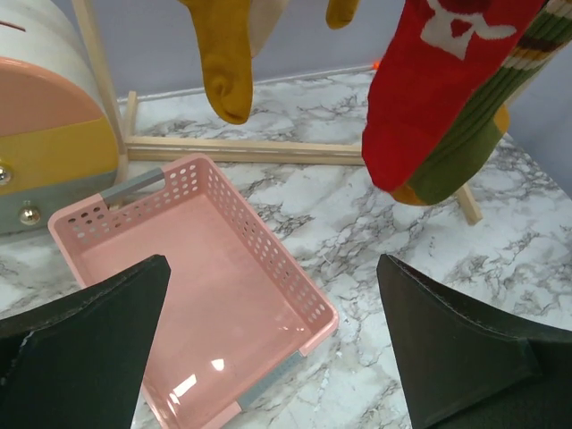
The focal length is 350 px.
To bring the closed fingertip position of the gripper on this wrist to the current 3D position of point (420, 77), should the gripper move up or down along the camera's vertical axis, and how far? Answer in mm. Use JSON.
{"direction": "up", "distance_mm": 125}

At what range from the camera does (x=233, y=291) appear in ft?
1.56

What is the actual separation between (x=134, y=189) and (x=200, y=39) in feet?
0.65

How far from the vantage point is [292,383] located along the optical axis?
43.0 cm

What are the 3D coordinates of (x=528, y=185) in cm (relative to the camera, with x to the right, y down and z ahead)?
(49.7, -6.9, 71.9)

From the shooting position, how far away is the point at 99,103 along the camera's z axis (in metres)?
0.37

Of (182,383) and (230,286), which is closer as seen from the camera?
(182,383)

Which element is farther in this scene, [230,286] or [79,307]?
[230,286]

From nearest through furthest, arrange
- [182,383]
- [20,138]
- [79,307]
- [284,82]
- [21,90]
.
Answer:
[79,307], [21,90], [20,138], [182,383], [284,82]

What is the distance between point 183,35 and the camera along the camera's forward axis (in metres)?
0.59

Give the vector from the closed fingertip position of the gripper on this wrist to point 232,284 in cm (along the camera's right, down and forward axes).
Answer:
(-7.0, 7.1, 33.0)

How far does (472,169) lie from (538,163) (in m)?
0.55

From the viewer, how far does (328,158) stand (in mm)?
622

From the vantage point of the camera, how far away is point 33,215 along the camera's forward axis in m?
0.42

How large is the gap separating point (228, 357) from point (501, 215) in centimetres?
55.7

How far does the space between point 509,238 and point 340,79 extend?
0.48m

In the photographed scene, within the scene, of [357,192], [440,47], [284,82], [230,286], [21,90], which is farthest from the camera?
[284,82]

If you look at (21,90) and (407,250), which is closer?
(21,90)

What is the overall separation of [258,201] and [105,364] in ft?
1.55

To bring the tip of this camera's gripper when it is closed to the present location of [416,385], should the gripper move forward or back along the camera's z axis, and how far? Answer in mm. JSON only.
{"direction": "back", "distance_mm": 42}

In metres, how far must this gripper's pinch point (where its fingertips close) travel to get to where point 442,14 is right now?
0.20

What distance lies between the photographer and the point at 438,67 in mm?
246

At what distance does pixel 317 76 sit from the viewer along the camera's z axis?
0.78m

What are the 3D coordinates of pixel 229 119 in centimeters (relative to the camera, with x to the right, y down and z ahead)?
(-7.4, -12.4, 43.4)

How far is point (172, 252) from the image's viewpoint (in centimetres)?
48.7

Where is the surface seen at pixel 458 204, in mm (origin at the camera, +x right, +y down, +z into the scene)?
(315, -27, 650)

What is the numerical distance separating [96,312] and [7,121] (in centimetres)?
33.4
